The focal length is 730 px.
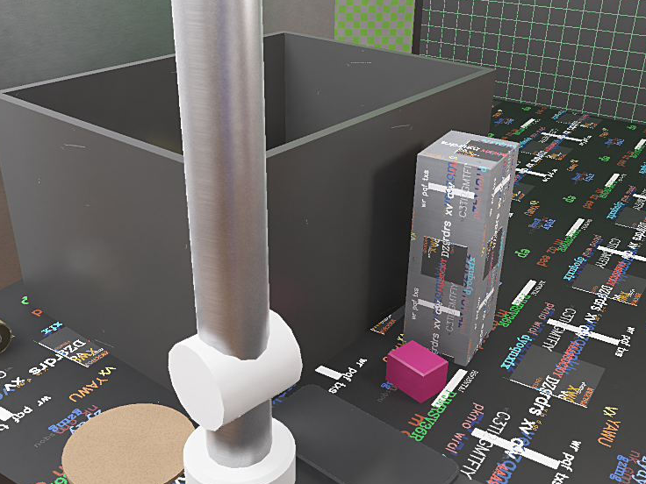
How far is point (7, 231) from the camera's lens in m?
1.040

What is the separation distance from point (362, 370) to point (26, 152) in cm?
35.6

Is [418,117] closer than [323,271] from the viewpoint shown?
No

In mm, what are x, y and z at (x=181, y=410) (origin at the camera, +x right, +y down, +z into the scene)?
(-118, 141, 605)

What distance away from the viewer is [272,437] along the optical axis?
528 mm

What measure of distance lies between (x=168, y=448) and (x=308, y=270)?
17.8cm

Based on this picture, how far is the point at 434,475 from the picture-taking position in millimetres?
532

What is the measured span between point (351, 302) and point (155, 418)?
0.662 ft

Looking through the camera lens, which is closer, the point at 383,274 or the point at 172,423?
the point at 172,423

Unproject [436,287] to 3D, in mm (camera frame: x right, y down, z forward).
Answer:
(101, 40, 646)

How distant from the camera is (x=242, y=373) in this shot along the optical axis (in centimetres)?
45.7

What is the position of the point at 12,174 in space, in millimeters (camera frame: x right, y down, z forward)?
(-287, -63, 673)

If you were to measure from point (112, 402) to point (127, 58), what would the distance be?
692 millimetres

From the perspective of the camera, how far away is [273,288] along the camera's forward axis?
0.570 meters

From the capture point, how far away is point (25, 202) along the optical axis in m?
0.676

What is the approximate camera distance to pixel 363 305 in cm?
69.2

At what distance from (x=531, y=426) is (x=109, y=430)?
0.341 m

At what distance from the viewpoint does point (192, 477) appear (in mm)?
499

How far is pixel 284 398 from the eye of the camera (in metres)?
0.621

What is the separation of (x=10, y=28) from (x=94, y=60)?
147 millimetres
